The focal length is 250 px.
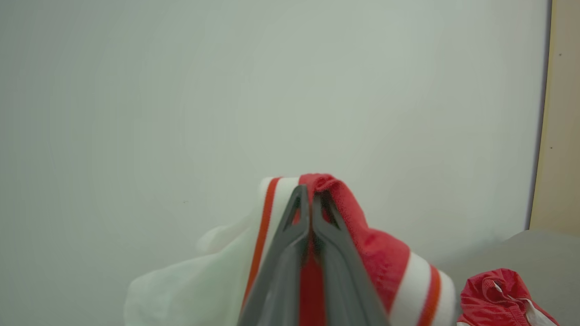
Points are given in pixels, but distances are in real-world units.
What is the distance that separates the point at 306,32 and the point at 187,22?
25.0 cm

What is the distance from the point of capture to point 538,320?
41.9 centimetres

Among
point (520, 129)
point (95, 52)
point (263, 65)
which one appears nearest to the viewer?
point (95, 52)

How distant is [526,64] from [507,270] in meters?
1.165

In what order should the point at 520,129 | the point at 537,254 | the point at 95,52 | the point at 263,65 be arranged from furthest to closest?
the point at 520,129 > the point at 537,254 > the point at 263,65 > the point at 95,52

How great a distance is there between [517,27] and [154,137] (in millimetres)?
1514

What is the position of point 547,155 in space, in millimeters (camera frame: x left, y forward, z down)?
(-1337, 1189, -44)

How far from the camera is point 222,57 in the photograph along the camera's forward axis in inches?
19.44

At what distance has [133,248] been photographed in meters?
0.444

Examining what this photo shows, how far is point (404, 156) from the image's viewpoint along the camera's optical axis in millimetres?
771

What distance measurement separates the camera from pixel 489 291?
0.474m

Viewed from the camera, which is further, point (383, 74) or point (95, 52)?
point (383, 74)

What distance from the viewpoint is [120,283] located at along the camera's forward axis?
43.7cm

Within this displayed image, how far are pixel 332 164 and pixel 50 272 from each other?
576 mm

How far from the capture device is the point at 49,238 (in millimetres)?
388

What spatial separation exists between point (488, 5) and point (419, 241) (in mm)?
946

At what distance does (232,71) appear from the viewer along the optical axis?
50.5 centimetres

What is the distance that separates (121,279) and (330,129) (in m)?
0.529

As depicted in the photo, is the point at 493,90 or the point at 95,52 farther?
the point at 493,90

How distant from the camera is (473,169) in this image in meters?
0.969

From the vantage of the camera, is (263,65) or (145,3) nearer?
(145,3)

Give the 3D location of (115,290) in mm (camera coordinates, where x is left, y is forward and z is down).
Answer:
(304, 433, 224)

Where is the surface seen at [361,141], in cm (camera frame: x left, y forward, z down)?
(-19.7, 68.2, -6.0)
